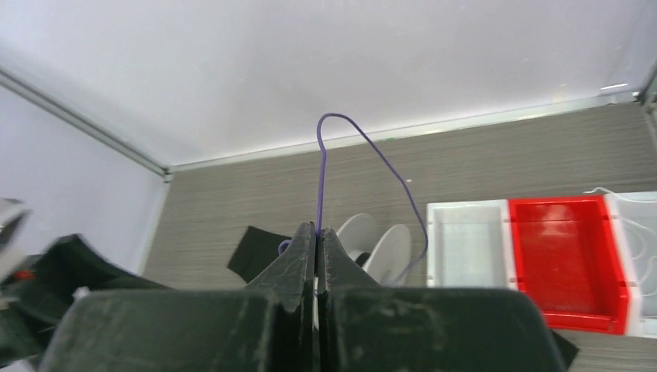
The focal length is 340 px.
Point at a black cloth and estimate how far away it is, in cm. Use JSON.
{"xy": [256, 252], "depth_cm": 76.1}
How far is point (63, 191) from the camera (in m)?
0.815
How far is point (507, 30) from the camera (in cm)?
51.4
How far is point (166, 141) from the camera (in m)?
0.926
